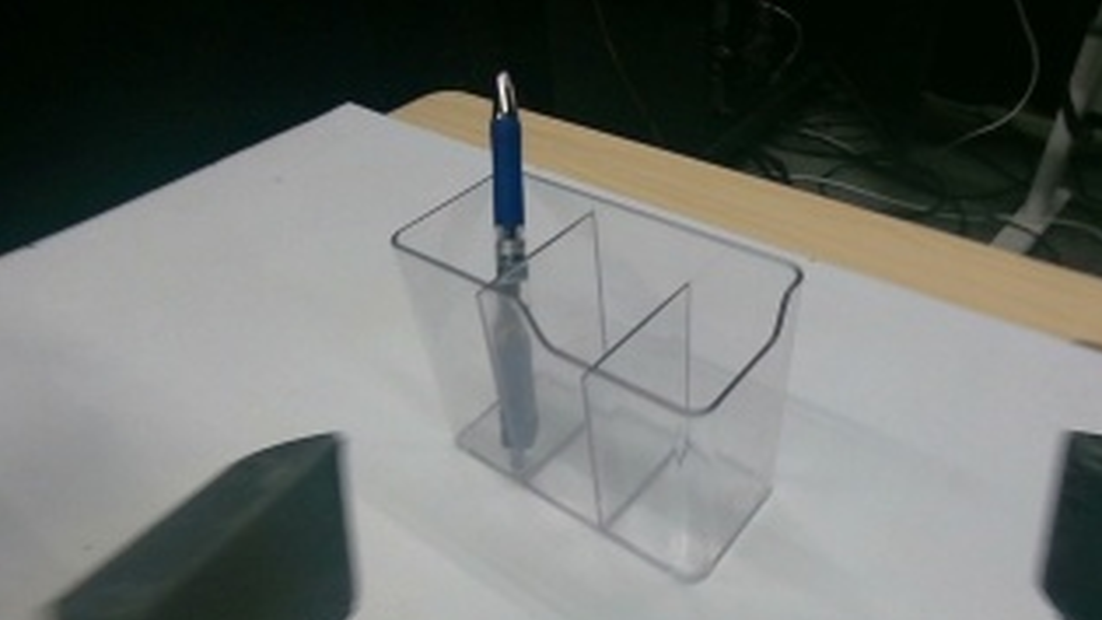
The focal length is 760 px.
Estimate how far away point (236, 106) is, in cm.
68.3
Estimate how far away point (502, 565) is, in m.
0.281
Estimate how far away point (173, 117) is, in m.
0.624
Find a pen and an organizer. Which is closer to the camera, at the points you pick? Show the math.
Pen: pixel (509, 320), depth ≈ 23.9 cm
Organizer: pixel (634, 302), depth ≈ 27.1 cm
Depths: 23.9 < 27.1
Closer: pen
